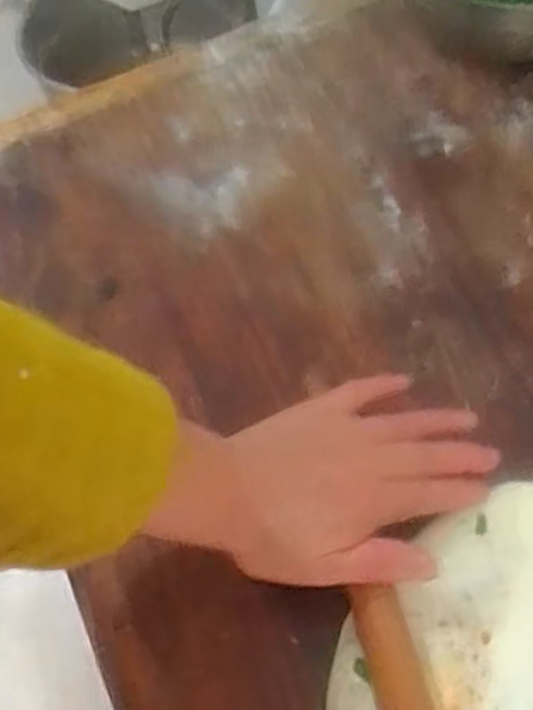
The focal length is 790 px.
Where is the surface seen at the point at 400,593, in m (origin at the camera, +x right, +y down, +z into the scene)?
(0.074, 0.132, 0.431)

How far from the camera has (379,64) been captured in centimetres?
70.0

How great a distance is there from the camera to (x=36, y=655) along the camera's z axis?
130.4 cm

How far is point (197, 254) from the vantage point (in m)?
0.621

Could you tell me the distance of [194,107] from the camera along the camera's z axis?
0.706 meters

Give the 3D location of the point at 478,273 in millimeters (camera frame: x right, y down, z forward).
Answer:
(154, -59, 562)

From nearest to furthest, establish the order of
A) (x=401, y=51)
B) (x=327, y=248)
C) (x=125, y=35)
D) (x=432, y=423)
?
1. (x=432, y=423)
2. (x=327, y=248)
3. (x=401, y=51)
4. (x=125, y=35)

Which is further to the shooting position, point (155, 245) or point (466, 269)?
point (155, 245)

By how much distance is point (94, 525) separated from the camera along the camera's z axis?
35.6cm

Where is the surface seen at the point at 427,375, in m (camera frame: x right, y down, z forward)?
(0.109, 0.014, 0.524)

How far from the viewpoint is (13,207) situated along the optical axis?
67.5cm

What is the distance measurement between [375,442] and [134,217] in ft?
1.024

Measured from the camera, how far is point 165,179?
0.672 metres

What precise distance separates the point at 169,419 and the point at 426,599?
0.577 feet

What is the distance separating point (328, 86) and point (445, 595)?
1.517 feet

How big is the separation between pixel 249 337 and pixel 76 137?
27.8 cm

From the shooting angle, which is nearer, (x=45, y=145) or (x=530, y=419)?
(x=530, y=419)

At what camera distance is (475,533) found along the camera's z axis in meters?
0.444

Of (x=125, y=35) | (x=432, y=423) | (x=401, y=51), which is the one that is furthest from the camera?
(x=125, y=35)

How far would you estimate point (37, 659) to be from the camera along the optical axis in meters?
1.301

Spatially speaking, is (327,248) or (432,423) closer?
(432,423)

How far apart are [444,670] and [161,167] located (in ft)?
1.513

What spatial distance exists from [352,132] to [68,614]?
986mm
